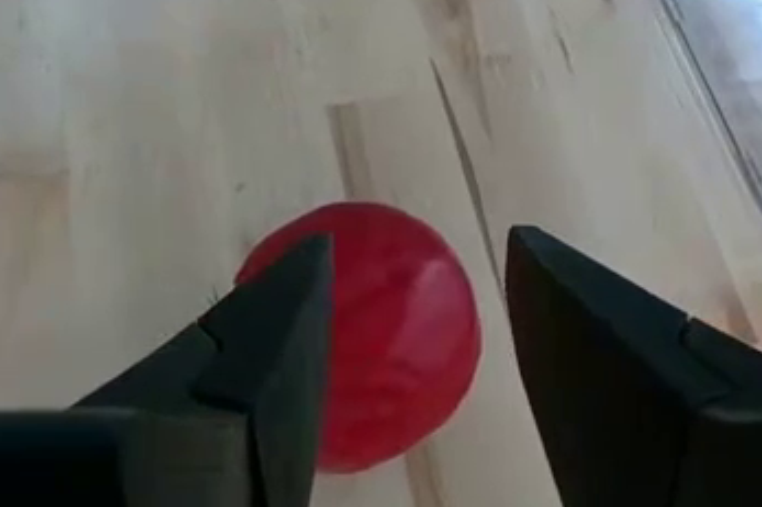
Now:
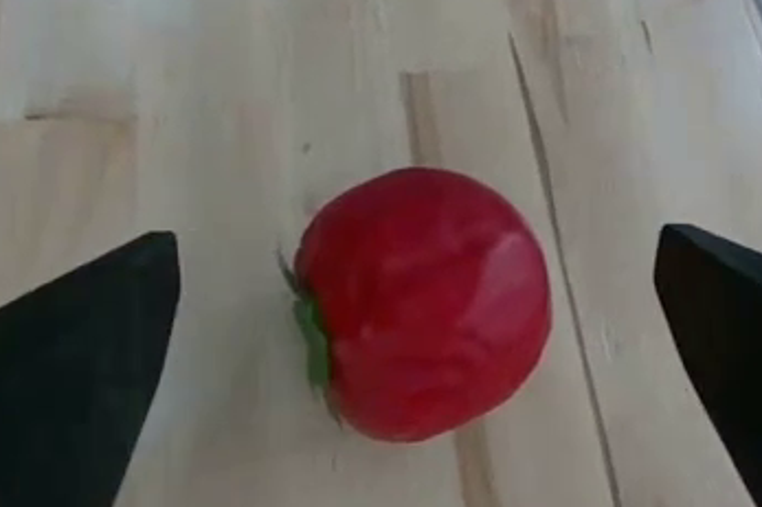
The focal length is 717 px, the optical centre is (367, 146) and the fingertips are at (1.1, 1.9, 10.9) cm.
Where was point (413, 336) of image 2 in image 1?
[345, 370]
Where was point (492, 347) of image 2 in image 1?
[423, 374]
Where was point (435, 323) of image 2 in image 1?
[365, 355]
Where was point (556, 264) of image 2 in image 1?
[491, 282]
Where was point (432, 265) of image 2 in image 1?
[359, 299]
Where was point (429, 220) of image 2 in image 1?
[354, 254]
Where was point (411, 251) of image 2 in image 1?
[339, 286]
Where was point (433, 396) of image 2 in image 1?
[369, 427]
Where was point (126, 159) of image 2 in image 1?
[58, 214]
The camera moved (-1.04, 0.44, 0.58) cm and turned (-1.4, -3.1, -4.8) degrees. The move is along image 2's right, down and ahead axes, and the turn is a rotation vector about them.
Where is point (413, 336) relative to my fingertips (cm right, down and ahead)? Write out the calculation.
In image 1: (345, 370)
Lens distortion: small
Without the rotation = (345, 370) rotated by (1.4, 3.1, 4.8) degrees = (366, 350)
Shift in x = 366 - 413 = -47 px
Pixels from centre = 366 - 367 = -1 px
Depth = (focal length * move right - pixels from centre * move ahead) / shift = (717 * (-1.04) - (-1) * 0.58) / (-47) = (-745.68 - (-0.58)) / (-47) = -745.1 / (-47) = 15.9 cm
Right of the camera = (x - centre x) * depth / focal length = (413 - 367) * 15.9 / 717 = 1.0 cm
Down from the camera = (y - centre y) * depth / focal length = (336 - 146) * 15.9 / 717 = 4.2 cm
Offset = (right, down, depth) - fingertips = (1.0, 4.2, 15.9) - (1.1, 1.9, 10.9) = (-0.1, 2.3, 5.0) cm
Between the fingers? no
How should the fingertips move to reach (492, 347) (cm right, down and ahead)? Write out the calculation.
In image 1: (423, 374)
Lens distortion: small
Without the rotation = (423, 374) rotated by (1.4, 3.1, 4.8) degrees = (443, 361)
Shift in x = 443 - 492 = -49 px
Pixels from centre = 443 - 367 = 76 px
Depth = (focal length * move right - pixels from centre * move ahead) / shift = (717 * (-1.04) - 76 * 0.58) / (-49) = (-745.68 - 44.08) / (-49) = -789.76 / (-49) = 16.1 cm
Right of the camera = (x - centre x) * depth / focal length = (492 - 367) * 16.1 / 717 = 2.8 cm
Down from the camera = (y - centre y) * depth / focal length = (347 - 146) * 16.1 / 717 = 4.5 cm
Offset = (right, down, depth) - fingertips = (2.8, 4.5, 16.1) - (1.1, 1.9, 10.9) = (1.7, 2.6, 5.2) cm
Between the fingers? no
